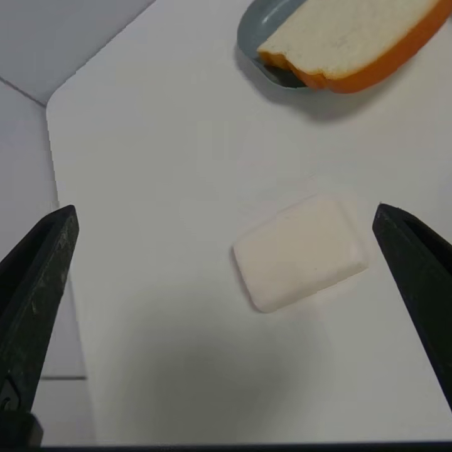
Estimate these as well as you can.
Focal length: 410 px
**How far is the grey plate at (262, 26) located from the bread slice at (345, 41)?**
12.3cm

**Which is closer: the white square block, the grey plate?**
The white square block

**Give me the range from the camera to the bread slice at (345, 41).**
28.3cm

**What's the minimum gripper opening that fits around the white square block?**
8.4cm

